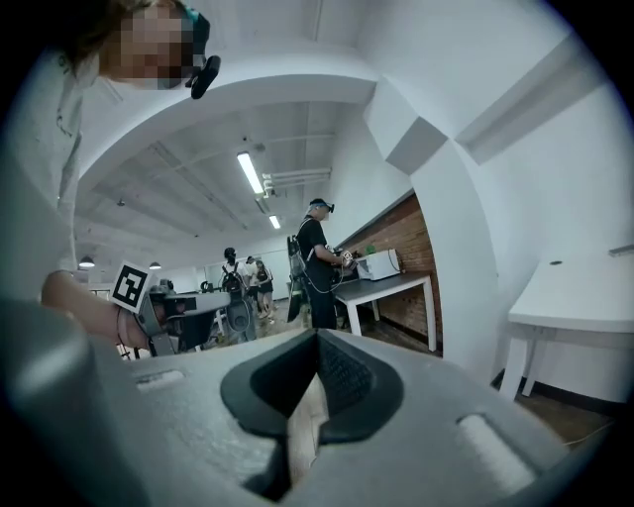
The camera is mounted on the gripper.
distance from camera to the point at [220, 157]?
Answer: 2.40 m
distance from camera to the point at [304, 316]?
Answer: 3.29 m
distance from camera to the point at [206, 325]?
Answer: 0.21 m
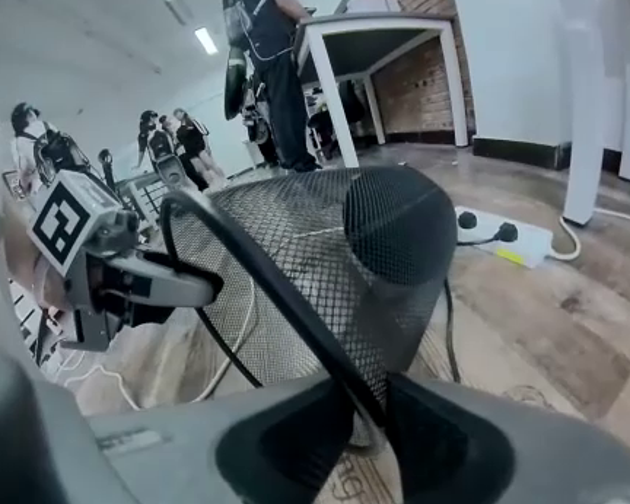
distance from camera to the point at [191, 284]?
Answer: 0.20 m
distance from camera to the point at [350, 67]?
Answer: 1.53 m
distance from camera to the point at [372, 399]?
Answer: 0.09 m
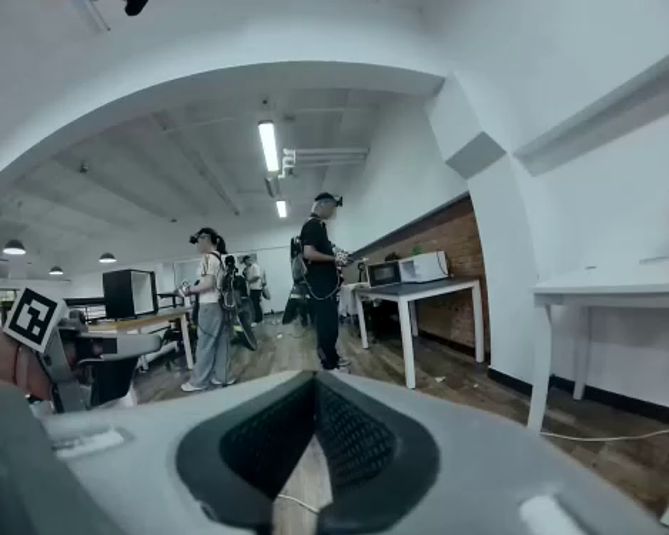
distance from camera to the point at [156, 134]?
Answer: 2.40 m
distance from camera to the point at [387, 180]?
Answer: 2.81 m
distance from camera to the point at [491, 163]?
Answer: 1.19 m
